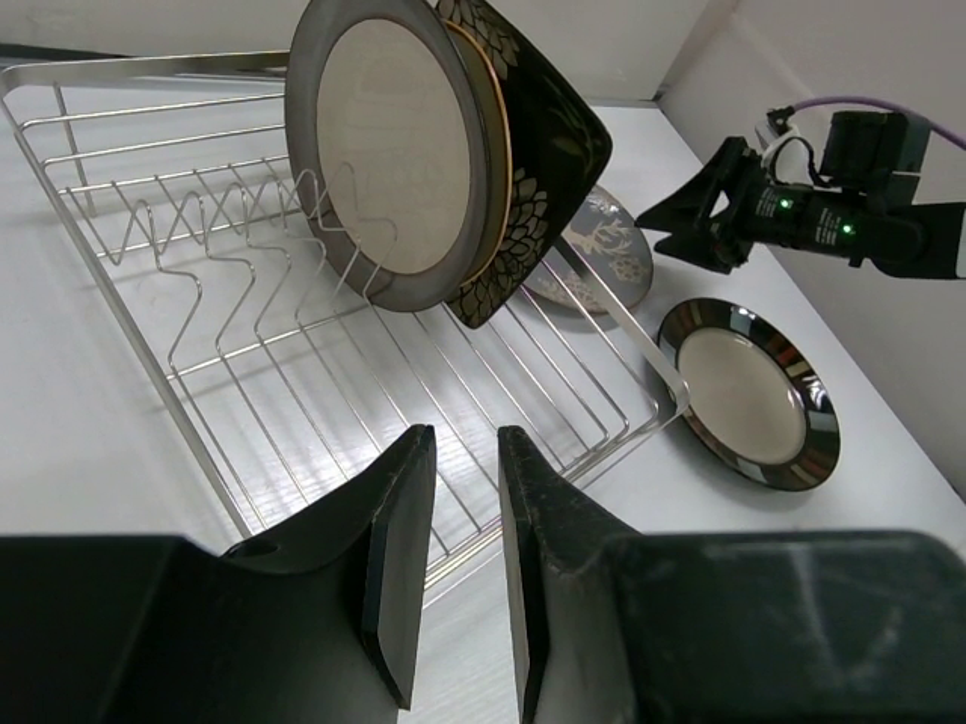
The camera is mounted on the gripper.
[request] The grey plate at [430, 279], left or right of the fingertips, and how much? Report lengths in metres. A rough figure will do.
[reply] 0.03 metres to the left.
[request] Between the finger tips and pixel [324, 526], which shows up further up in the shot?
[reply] The finger tips.
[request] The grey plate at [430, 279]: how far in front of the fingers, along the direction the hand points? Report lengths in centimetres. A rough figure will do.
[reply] Approx. 23 centimetres.
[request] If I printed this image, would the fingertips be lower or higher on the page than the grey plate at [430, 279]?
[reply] Lower.
